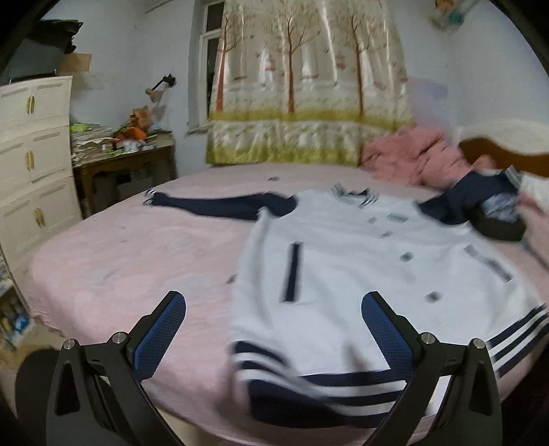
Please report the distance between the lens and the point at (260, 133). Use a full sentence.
The camera sees the point at (260, 133) at a depth of 140.6 cm.
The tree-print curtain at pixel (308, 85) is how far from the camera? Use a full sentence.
In this image, the depth of the tree-print curtain at pixel (308, 85) is roughly 121.5 cm.
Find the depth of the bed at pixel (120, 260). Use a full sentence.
The camera sees the bed at pixel (120, 260) at a depth of 34.4 cm.
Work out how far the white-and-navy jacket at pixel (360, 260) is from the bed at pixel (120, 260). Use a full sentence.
The estimated distance from the bed at pixel (120, 260) to the white-and-navy jacket at pixel (360, 260) is 46.9 cm.
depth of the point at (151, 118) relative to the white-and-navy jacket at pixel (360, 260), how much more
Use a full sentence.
The depth of the point at (151, 118) minus the depth of the white-and-navy jacket at pixel (360, 260) comes out to 112.7 cm.
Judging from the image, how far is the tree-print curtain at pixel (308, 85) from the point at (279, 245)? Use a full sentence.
In the real scene, the tree-print curtain at pixel (308, 85) and the point at (279, 245) are separated by 134.3 cm, point to point.
